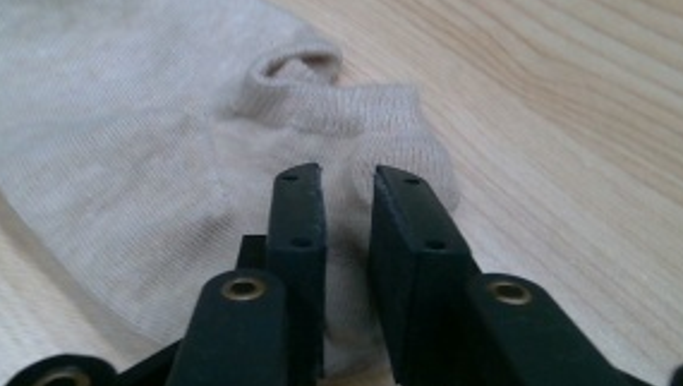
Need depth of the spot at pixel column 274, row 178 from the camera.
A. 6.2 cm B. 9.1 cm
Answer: B.
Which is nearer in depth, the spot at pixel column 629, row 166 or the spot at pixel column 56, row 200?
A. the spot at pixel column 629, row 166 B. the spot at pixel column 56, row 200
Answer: B.
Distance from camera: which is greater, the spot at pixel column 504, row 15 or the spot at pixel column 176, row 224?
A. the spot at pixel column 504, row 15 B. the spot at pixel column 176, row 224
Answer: A.
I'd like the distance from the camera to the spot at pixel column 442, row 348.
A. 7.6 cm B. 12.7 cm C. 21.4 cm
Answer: A.
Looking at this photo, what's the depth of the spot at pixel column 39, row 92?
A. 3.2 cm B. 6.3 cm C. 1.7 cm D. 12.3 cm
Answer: D.
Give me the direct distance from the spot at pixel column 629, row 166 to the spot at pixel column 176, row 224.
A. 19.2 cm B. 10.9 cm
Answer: B.
